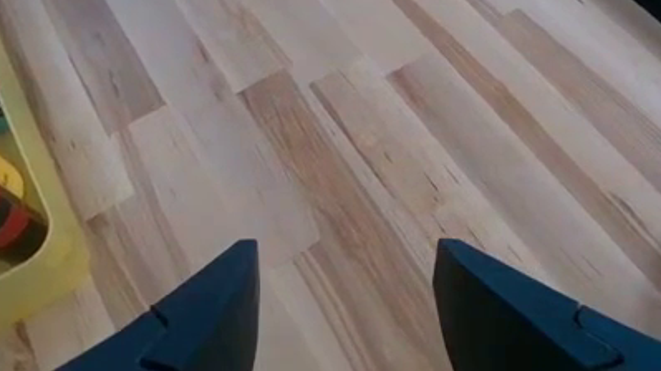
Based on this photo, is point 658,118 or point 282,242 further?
point 658,118

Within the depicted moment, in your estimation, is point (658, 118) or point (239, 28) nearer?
point (658, 118)

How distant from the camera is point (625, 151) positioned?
33.5 cm

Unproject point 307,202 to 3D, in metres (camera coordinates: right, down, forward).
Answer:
(-0.015, 0.010, 0.326)

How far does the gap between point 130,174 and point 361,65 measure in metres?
0.170

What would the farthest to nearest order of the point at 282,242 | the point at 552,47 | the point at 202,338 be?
the point at 552,47 → the point at 282,242 → the point at 202,338

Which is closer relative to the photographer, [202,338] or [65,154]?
[202,338]

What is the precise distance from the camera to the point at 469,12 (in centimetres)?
38.3

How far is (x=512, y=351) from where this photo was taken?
0.248 ft

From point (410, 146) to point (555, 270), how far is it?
0.110 m

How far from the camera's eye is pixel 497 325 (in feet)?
0.260

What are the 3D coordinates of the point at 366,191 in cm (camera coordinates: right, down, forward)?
(2.2, 0.3, 32.8)

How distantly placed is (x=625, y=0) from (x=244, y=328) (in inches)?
15.81

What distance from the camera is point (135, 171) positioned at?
1.103 ft

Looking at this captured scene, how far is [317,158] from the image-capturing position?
33.8 centimetres

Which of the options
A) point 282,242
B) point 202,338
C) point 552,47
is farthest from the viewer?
point 552,47

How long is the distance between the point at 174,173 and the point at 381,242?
0.447 ft

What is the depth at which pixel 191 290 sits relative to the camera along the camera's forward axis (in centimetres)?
7.9

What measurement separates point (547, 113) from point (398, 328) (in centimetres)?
16.9

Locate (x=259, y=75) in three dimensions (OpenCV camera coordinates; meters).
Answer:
(-0.049, -0.076, 0.365)

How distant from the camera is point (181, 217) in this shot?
12.72 inches

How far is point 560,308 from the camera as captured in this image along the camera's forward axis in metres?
0.075

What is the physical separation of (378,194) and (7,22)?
31.0 centimetres
